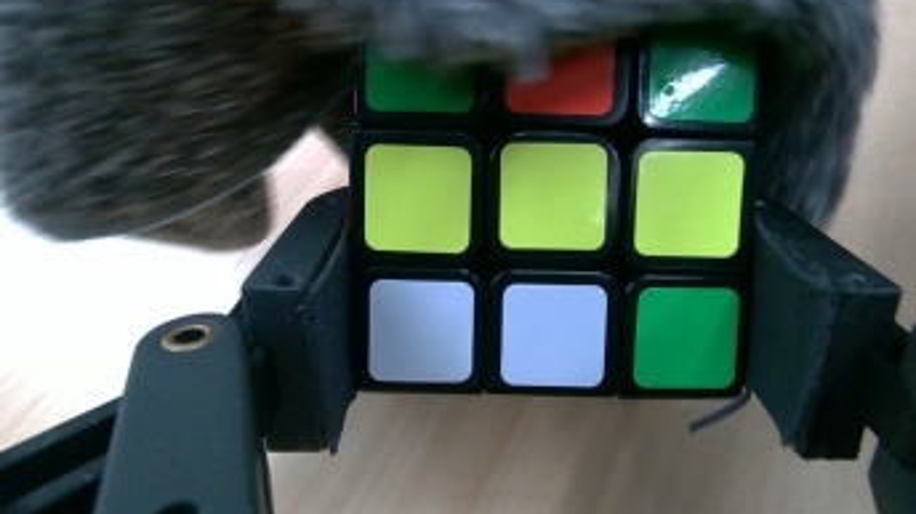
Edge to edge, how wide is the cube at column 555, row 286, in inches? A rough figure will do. 2
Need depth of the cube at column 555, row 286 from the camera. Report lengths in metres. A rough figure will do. 0.09
